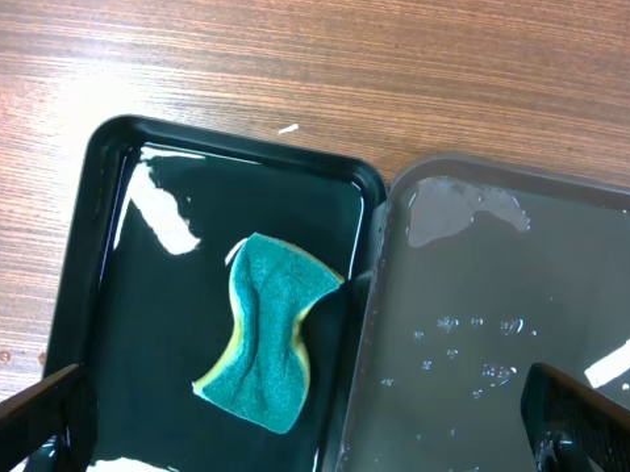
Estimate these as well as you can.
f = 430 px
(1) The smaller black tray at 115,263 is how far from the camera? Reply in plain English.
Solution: That's 294 mm.
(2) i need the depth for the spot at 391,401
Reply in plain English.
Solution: About 300 mm from the camera.
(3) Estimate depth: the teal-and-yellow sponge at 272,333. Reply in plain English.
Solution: I'd estimate 268 mm.
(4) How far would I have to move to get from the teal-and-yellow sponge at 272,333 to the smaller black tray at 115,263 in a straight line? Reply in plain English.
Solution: About 123 mm, straight-line.
